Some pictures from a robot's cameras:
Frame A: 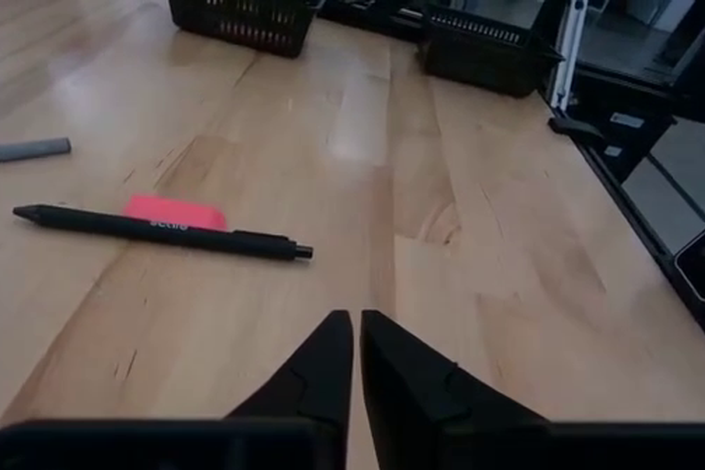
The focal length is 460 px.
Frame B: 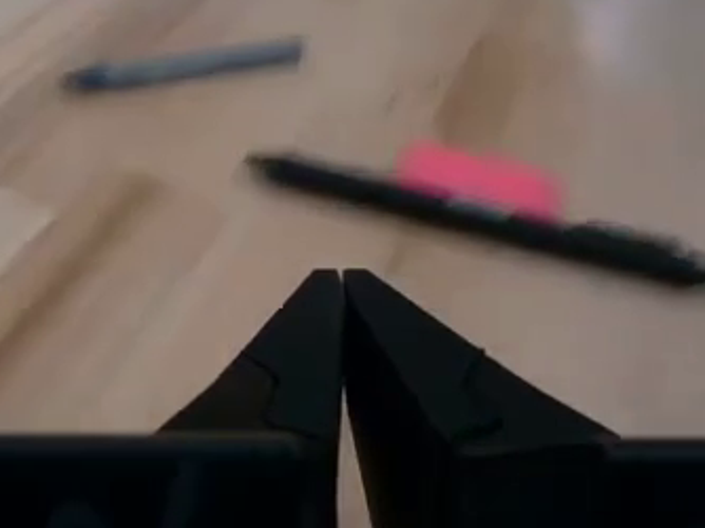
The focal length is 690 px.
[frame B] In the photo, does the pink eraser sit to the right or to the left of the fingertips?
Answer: right
